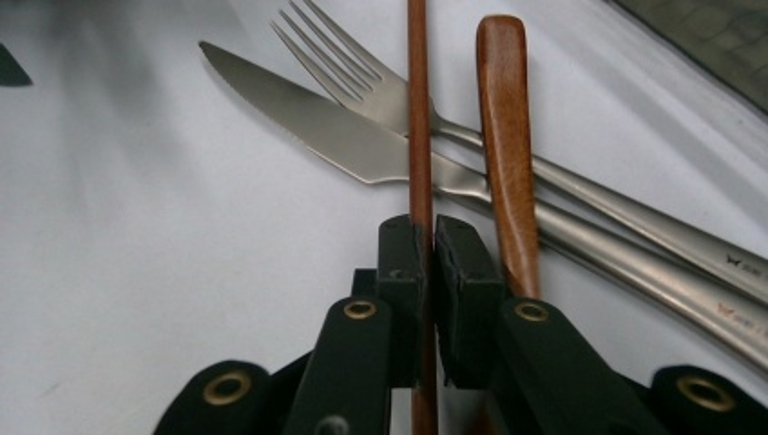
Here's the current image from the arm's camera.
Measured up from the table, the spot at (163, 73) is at 0.0 in.
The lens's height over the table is 4.5 in.
